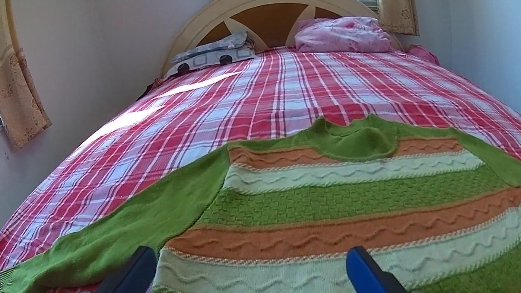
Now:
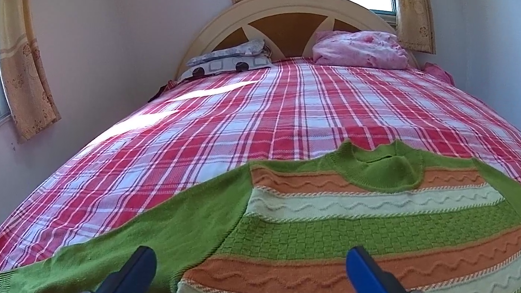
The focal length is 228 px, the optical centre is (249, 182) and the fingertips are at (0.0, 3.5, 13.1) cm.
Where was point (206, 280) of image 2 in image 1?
[186, 248]
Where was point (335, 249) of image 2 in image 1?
[306, 213]
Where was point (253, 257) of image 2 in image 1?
[229, 225]
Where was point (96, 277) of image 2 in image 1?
[90, 256]
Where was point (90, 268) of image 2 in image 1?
[85, 250]
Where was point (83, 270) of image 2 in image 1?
[78, 253]
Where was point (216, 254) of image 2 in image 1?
[195, 225]
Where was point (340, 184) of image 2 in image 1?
[313, 156]
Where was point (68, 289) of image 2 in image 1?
[66, 270]
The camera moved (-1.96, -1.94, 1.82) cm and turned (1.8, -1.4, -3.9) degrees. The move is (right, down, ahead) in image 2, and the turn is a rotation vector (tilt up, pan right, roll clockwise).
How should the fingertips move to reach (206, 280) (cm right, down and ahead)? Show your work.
In image 1: (186, 248)
Lens distortion: too large to triangulate
Estimated depth ≈ 16.8 cm
Right of the camera ≈ -3.4 cm
Down from the camera ≈ 7.9 cm
Offset = (right, down, depth) - fingertips = (-3.4, 7.9, 16.8) - (0.0, 3.5, 13.1) = (-3.4, 4.4, 3.7) cm
Between the fingers? no
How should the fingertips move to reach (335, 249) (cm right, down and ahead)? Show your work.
In image 1: (306, 213)
Lens distortion: too large to triangulate
Estimated depth ≈ 17.8 cm
Right of the camera ≈ 7.3 cm
Down from the camera ≈ 5.7 cm
Offset = (right, down, depth) - fingertips = (7.3, 5.7, 17.8) - (0.0, 3.5, 13.1) = (7.3, 2.2, 4.7) cm
Between the fingers? no
